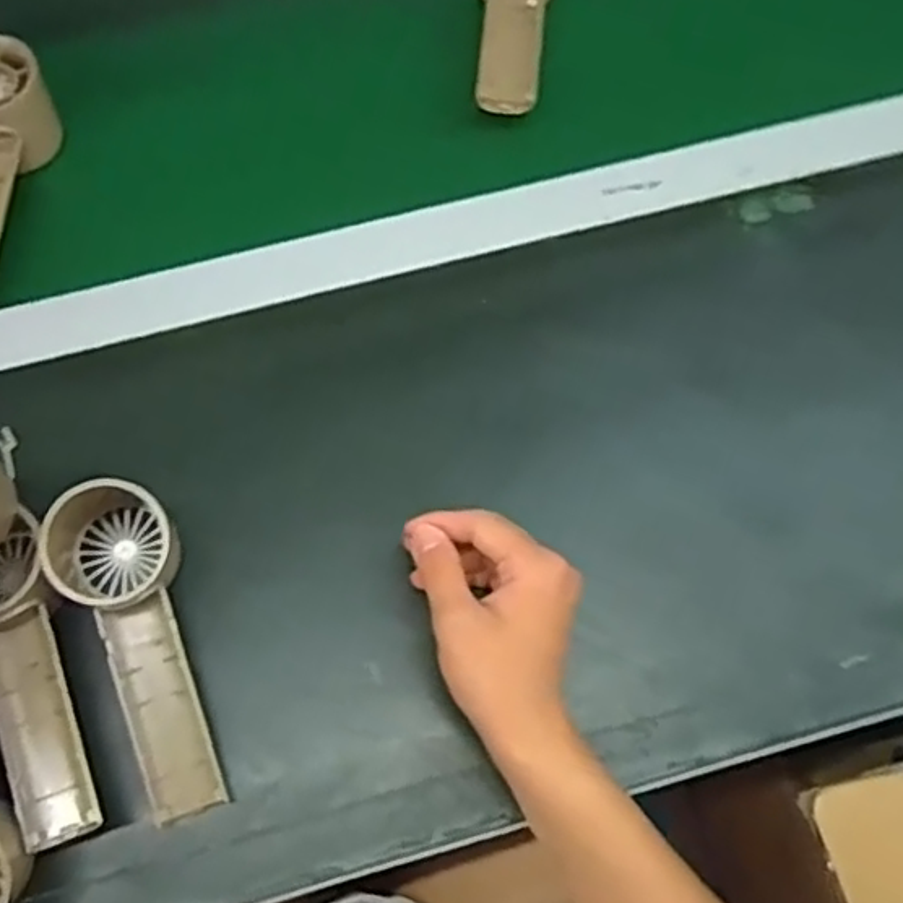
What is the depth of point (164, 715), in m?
0.403
